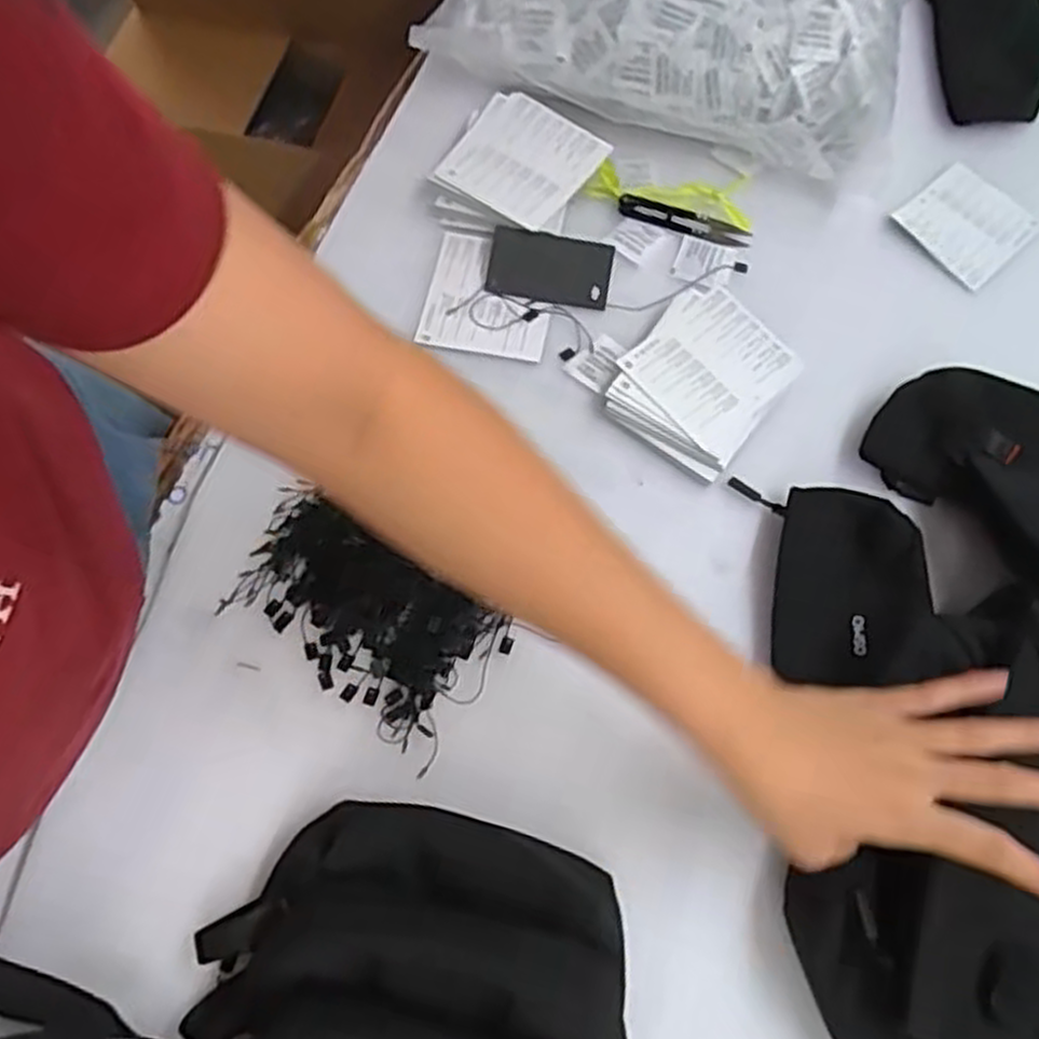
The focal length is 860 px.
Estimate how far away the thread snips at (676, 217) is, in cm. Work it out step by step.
Edge pixels: (618, 203), (749, 240)
True span: about 10.5 cm
Span in the image = sqrt((749 - 618)^2 + (240 - 203)^2) = 136 px
Depth = focal length * true span / span in the image = 860 * 10.5 / 136 = 66.4 cm
